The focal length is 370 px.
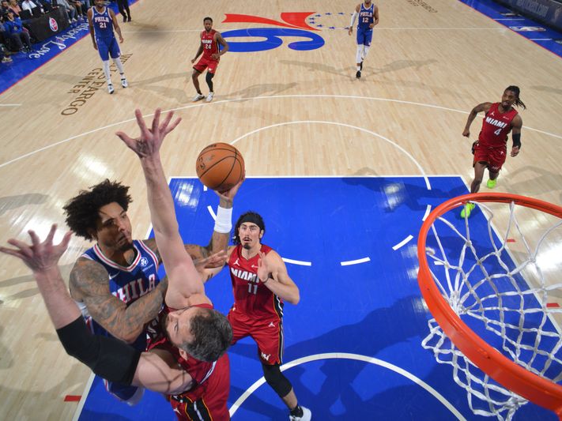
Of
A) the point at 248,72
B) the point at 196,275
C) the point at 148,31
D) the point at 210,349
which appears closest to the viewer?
the point at 210,349

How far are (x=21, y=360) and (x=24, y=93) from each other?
7.93m

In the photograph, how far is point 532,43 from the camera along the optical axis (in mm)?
12075

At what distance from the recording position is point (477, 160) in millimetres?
5500

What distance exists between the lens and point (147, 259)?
275 centimetres

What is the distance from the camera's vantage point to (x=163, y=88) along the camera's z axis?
30.3 ft

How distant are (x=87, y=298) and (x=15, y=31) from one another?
12.8 metres

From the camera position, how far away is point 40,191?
6030 mm

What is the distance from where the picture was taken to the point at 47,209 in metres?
5.65

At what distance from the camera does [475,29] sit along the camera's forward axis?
13256 millimetres

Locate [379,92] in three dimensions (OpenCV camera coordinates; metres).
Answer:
(2.40, -2.87, 9.06)

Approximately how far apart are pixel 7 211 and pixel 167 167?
2552 mm

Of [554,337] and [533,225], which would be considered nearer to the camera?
[554,337]

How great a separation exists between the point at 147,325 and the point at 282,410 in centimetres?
159

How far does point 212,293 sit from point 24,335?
2098 millimetres

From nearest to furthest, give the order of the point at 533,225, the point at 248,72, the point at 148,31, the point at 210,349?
1. the point at 210,349
2. the point at 533,225
3. the point at 248,72
4. the point at 148,31

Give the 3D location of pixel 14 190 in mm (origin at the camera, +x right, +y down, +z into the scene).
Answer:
(-4462, -330, 6061)

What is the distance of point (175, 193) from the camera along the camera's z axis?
235 inches

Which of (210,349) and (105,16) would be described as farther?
(105,16)

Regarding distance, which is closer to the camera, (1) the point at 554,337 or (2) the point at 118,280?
(2) the point at 118,280

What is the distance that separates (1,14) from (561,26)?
18.3 metres

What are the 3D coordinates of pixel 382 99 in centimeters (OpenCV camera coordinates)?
(240, -261, 874)

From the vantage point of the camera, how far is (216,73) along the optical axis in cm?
1020
